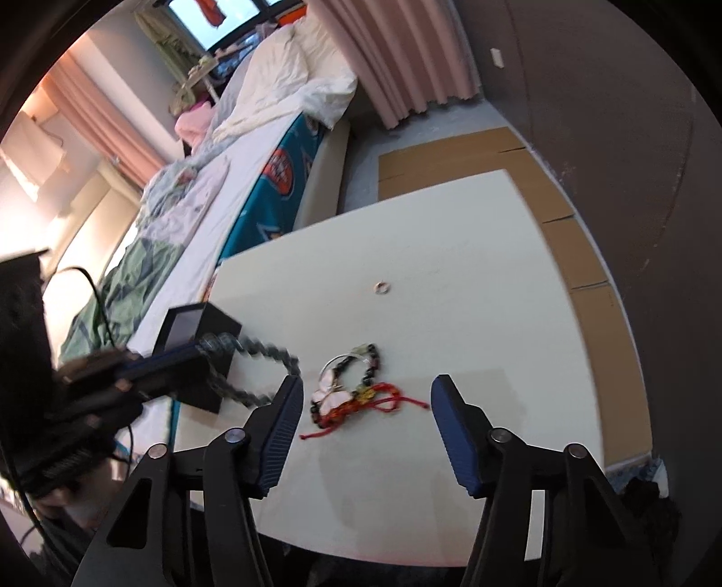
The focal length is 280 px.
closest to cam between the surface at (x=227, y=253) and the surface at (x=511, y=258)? the surface at (x=511, y=258)
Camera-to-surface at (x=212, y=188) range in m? approx. 0.662 meters
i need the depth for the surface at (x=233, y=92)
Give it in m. approx. 1.167 meters
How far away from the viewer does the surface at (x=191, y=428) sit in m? approx. 0.273 meters
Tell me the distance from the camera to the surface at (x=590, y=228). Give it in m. approx. 0.598 meters
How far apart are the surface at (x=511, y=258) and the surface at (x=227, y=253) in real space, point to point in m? approx. 0.451 meters
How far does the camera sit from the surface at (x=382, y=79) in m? approx. 1.038 meters
